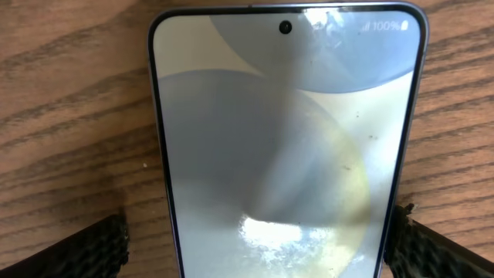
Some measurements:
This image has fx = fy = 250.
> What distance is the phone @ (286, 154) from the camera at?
3.1 inches
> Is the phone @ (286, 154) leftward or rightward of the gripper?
right
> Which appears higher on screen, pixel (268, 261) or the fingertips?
the fingertips
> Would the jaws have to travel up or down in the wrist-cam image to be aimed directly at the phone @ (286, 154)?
up
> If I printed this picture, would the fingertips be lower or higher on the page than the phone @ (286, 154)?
lower
